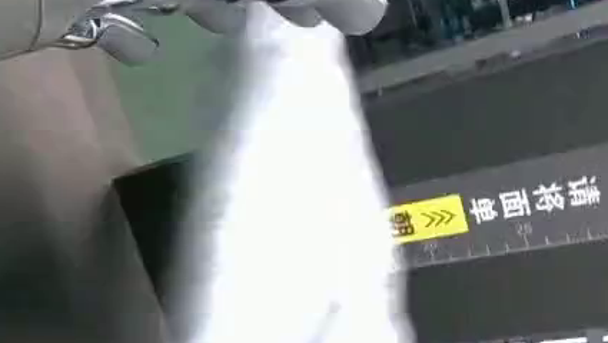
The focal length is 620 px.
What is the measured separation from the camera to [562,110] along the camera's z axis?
0.313 metres

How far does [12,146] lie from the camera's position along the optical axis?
0.334 metres

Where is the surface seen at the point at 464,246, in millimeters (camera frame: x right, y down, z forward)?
(85, 41, 344)

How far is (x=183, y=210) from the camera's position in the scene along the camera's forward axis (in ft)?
1.299

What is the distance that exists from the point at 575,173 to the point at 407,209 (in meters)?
0.085

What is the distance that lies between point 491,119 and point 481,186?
3.6cm

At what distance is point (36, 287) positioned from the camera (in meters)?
0.325

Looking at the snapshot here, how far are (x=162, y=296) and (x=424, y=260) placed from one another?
182 millimetres

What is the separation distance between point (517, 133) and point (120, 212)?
0.832ft

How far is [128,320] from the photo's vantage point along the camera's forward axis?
39.1 cm

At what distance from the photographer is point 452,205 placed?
0.341 meters

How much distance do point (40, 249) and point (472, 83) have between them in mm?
252

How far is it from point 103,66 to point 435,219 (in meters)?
0.259

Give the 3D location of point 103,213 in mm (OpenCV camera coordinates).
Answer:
(-134, 28, 395)

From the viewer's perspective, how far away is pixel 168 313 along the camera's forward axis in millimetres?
430

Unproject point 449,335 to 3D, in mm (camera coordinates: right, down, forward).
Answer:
(82, 94, 361)

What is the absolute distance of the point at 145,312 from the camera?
1.342 feet

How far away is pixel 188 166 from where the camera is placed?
1.283 feet
